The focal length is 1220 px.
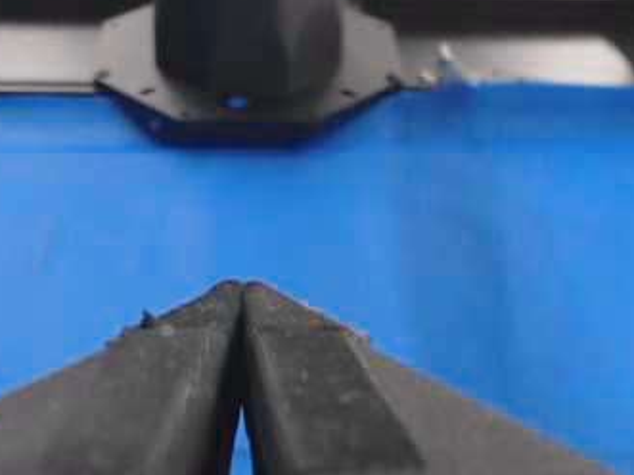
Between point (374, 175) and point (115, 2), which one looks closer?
point (374, 175)

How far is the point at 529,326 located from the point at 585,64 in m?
0.317

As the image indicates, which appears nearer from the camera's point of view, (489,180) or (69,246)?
(69,246)

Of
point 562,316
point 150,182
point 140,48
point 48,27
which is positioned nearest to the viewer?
point 562,316

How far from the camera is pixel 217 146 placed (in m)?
0.753

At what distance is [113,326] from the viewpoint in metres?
0.604

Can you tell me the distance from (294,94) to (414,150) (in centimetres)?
8.3

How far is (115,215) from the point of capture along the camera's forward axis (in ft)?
2.258

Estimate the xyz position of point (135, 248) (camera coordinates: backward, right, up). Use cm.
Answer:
(-66.4, -10.0, -0.6)

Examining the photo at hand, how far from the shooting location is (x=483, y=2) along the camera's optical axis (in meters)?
0.936

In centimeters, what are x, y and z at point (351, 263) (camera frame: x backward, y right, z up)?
(-66.1, 1.9, -1.4)

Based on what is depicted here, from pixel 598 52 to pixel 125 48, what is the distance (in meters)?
0.342

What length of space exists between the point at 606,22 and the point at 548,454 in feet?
2.896

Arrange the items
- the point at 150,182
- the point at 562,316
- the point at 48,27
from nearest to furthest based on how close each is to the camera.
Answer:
the point at 562,316 < the point at 150,182 < the point at 48,27

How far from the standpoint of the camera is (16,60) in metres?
0.854

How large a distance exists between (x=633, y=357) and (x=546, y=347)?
4.2cm

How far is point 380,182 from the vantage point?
729 millimetres

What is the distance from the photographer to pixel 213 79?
0.764m

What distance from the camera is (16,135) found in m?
0.753

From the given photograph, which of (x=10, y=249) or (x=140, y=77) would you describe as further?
(x=140, y=77)

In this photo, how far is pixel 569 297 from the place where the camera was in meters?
0.646

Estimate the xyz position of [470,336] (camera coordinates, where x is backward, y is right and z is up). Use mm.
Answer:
(-135, 17, -11)
